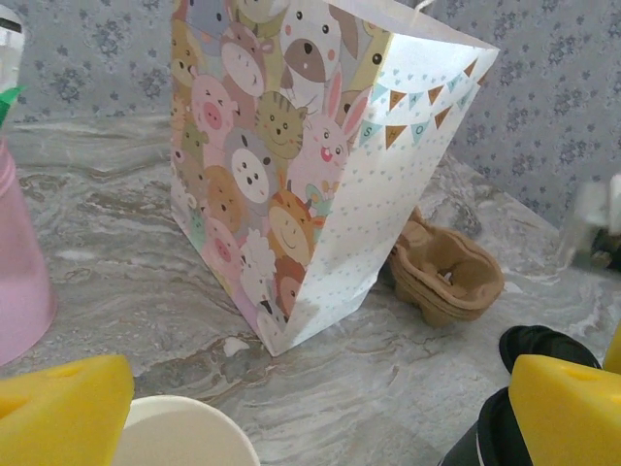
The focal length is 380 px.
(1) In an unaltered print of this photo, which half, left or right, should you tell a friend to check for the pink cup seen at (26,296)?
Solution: Left
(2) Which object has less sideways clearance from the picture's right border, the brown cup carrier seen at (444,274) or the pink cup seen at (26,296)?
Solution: The brown cup carrier
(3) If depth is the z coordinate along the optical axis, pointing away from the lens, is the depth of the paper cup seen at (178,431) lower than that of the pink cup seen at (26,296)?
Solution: Yes
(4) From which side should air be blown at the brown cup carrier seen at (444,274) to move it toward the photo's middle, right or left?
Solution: Right
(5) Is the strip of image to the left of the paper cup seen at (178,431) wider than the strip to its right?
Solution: No
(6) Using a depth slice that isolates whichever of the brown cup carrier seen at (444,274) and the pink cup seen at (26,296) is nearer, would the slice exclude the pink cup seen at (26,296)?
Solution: No
